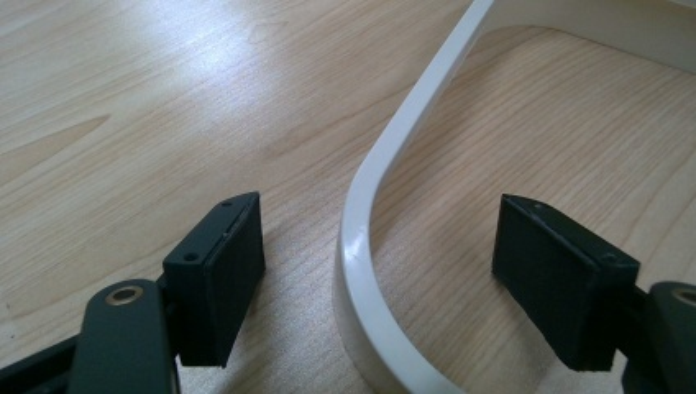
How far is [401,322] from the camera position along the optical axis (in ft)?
0.321

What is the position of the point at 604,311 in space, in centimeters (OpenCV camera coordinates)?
(4.6, 2.0, 6.3)

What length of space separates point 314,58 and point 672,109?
14.4 centimetres

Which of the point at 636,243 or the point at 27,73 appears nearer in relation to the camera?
the point at 636,243

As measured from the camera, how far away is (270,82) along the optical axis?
0.143m

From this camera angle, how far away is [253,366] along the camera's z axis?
9.2cm

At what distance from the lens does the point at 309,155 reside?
0.125 m

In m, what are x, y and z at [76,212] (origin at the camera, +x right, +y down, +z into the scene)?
(-0.087, 0.005, 0.113)

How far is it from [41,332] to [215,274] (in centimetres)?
6.9

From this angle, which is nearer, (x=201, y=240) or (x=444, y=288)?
(x=201, y=240)

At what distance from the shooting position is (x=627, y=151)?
12.8 centimetres

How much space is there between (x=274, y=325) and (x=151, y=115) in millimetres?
92

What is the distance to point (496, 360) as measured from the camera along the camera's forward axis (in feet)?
0.307

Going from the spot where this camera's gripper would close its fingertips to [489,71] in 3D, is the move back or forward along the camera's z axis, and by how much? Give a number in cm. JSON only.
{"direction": "forward", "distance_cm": 3.5}

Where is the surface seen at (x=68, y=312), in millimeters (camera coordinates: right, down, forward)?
(-77, 32, 98)

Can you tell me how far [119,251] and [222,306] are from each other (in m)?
0.059

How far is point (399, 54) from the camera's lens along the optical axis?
0.500ft

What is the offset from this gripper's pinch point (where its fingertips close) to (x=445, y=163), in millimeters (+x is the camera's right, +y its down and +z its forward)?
(25, -19, 11)

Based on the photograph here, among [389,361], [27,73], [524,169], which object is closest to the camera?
[389,361]

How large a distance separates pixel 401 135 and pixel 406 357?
0.053m

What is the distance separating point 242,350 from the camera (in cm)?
9.4

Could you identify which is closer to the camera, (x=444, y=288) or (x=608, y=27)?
(x=444, y=288)

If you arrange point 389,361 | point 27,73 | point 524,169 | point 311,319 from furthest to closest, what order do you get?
point 27,73, point 524,169, point 311,319, point 389,361

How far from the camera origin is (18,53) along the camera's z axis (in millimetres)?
150

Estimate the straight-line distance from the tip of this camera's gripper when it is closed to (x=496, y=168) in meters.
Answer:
0.047

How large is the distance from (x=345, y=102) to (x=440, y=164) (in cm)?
4.4

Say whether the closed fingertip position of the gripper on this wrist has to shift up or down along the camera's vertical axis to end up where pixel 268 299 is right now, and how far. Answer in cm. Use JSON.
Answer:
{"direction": "down", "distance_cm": 2.1}
